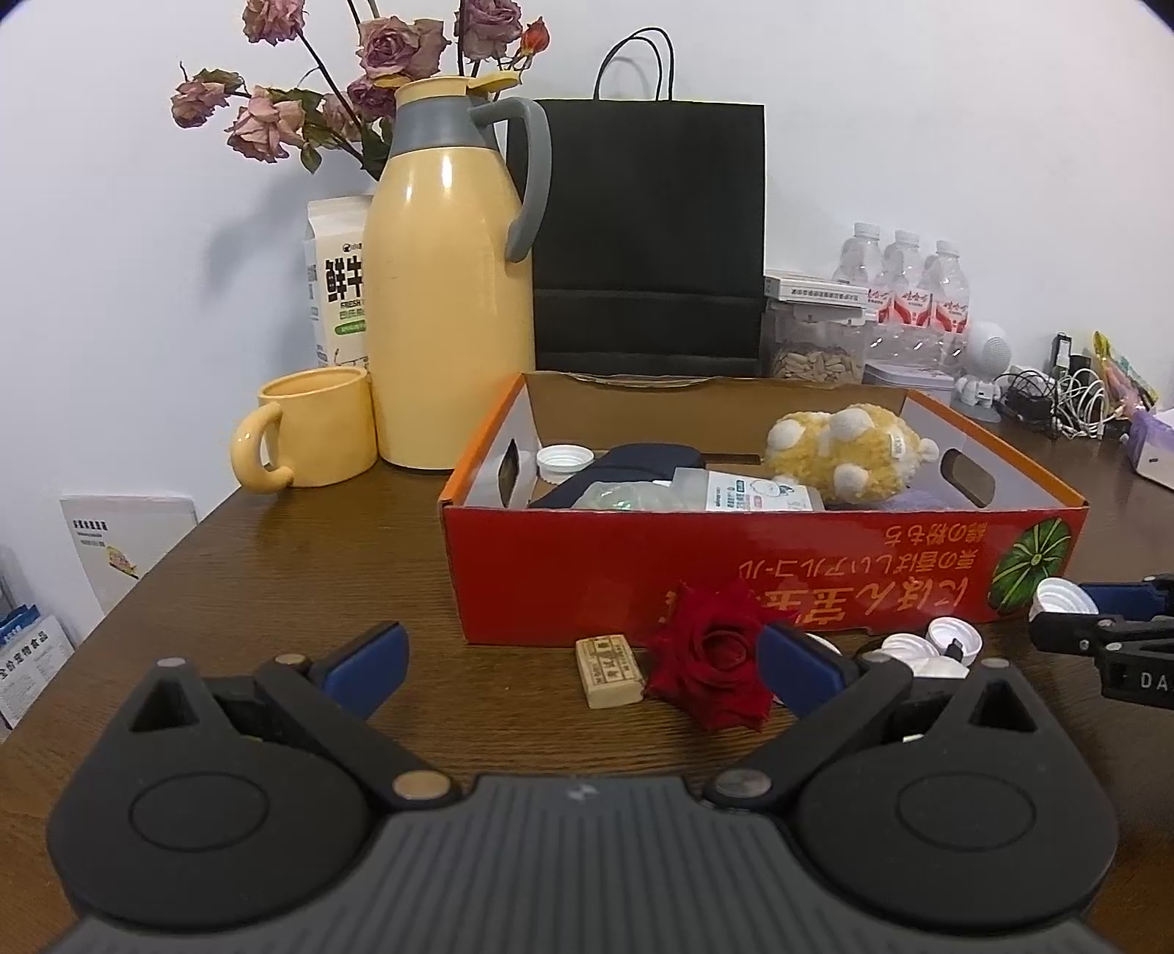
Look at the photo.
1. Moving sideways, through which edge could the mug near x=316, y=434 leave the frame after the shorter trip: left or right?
left
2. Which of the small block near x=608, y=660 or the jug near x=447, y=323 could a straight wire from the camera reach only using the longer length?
the jug
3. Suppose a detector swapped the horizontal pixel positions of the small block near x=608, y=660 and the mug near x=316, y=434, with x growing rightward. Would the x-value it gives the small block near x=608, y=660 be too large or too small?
too small
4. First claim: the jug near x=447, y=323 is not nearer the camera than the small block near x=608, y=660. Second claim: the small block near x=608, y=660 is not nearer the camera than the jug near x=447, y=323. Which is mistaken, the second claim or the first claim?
the second claim
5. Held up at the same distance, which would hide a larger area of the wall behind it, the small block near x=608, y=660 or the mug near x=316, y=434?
the mug
